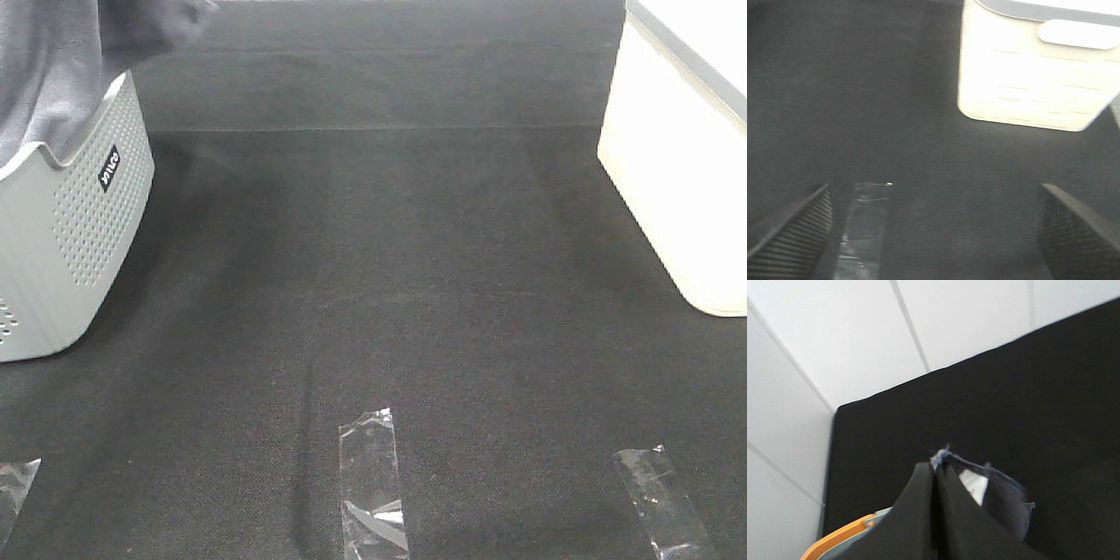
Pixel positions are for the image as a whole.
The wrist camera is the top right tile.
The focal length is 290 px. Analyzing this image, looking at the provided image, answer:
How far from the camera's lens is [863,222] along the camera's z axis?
345 mm

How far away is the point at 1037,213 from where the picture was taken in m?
0.118

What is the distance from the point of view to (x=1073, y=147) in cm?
44.9

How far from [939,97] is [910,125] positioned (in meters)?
0.080

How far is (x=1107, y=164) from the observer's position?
434 millimetres

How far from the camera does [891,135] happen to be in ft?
1.414

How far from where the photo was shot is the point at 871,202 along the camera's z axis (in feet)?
1.186

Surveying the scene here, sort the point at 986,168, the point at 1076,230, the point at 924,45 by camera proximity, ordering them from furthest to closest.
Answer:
the point at 924,45
the point at 986,168
the point at 1076,230

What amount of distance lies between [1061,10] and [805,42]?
447 millimetres

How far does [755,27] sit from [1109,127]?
667 millimetres

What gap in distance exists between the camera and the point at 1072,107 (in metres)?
0.419

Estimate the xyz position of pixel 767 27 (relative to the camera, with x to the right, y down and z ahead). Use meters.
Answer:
(-0.321, -0.197, 0.569)

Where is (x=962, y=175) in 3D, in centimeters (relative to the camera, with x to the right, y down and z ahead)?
(3.9, 6.2, 39.8)

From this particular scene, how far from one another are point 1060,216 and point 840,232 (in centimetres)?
29.2

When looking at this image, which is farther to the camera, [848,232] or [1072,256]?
[848,232]

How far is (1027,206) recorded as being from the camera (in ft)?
1.238

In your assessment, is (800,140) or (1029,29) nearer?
(1029,29)
